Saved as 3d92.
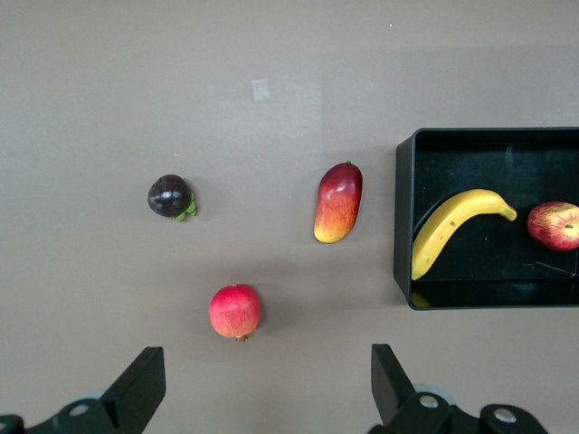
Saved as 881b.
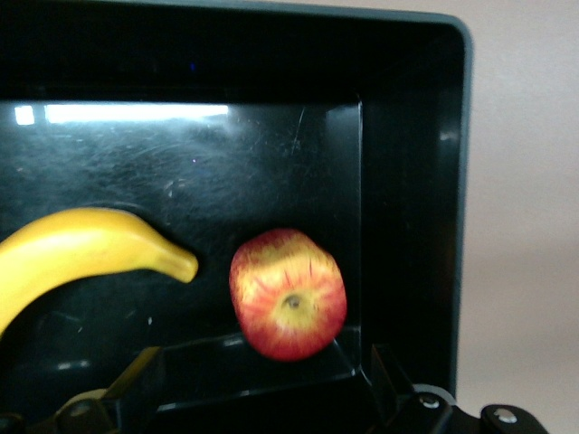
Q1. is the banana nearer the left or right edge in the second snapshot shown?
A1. left

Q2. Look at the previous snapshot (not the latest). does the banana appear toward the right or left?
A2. right

